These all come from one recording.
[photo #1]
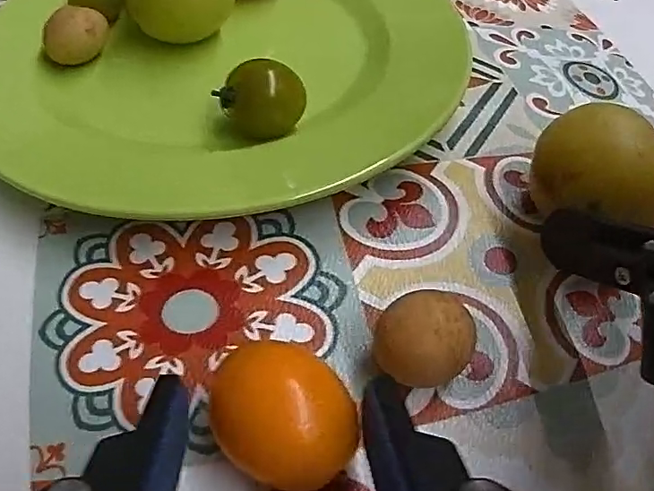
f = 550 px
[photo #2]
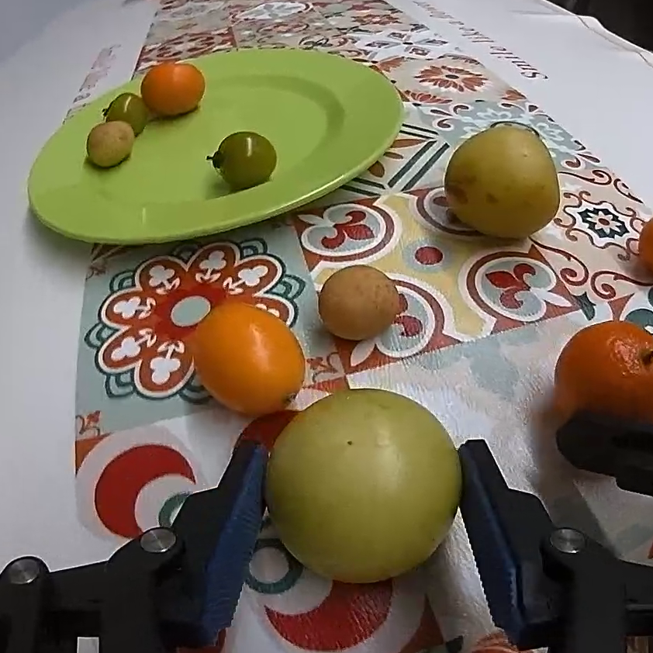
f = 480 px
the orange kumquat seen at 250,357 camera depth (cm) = 13.3
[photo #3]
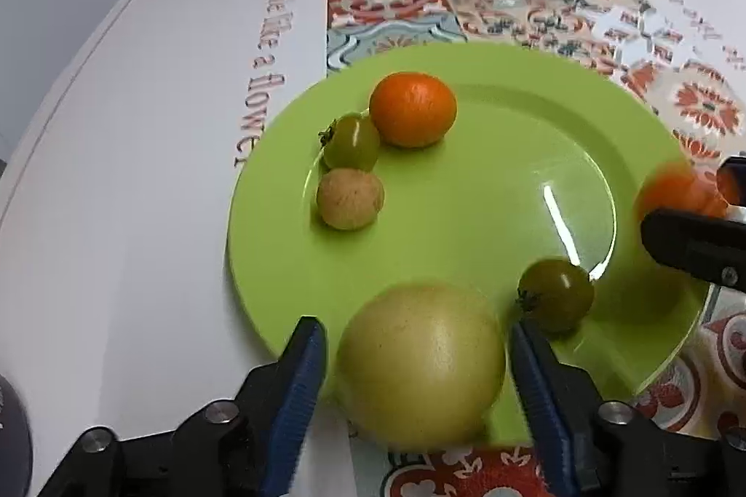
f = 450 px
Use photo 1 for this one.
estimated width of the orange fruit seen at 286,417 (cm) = 3.7
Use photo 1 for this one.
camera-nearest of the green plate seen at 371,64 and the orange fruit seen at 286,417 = orange fruit
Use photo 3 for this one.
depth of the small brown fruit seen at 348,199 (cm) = 18.1
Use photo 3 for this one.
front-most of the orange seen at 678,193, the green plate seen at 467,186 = orange
